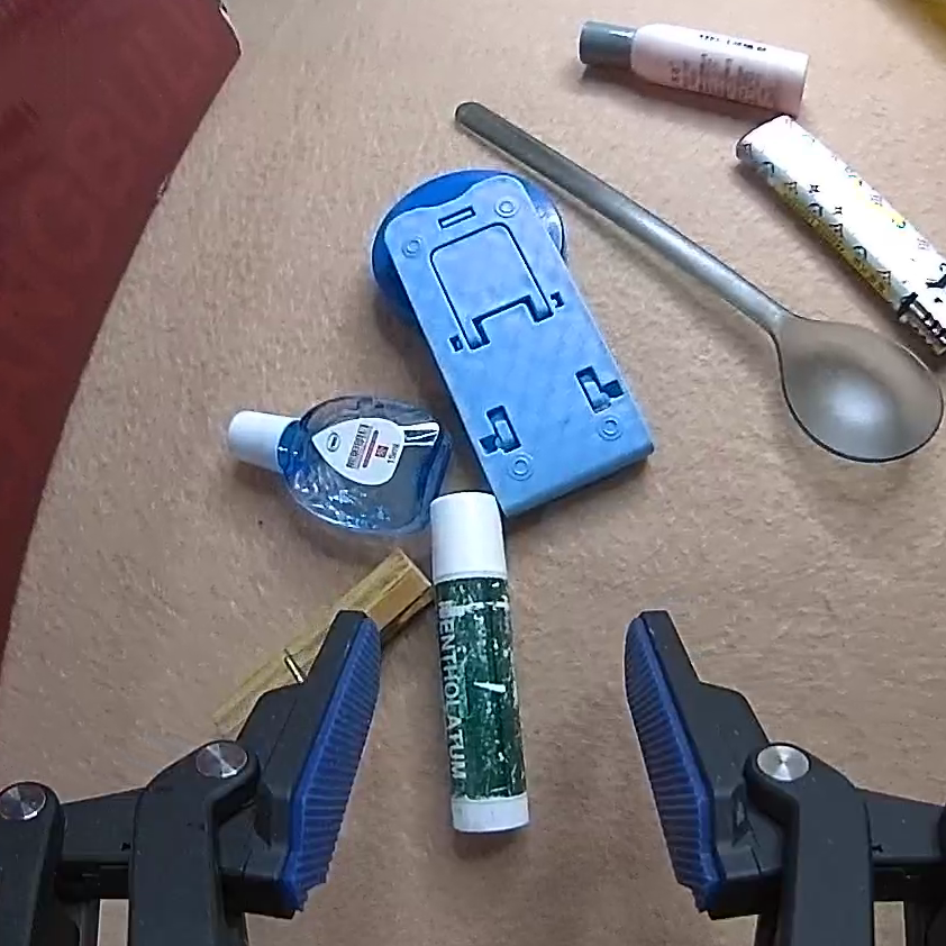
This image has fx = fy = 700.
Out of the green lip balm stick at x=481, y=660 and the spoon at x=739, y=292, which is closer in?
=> the green lip balm stick
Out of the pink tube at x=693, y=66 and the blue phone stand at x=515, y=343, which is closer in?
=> the blue phone stand
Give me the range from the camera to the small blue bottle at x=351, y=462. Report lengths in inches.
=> about 5.8 inches
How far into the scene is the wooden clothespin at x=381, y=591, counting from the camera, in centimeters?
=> about 14.3 centimeters
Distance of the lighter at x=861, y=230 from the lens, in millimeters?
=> about 157 millimeters
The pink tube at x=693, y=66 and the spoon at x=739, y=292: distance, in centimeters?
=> about 8.0 centimeters
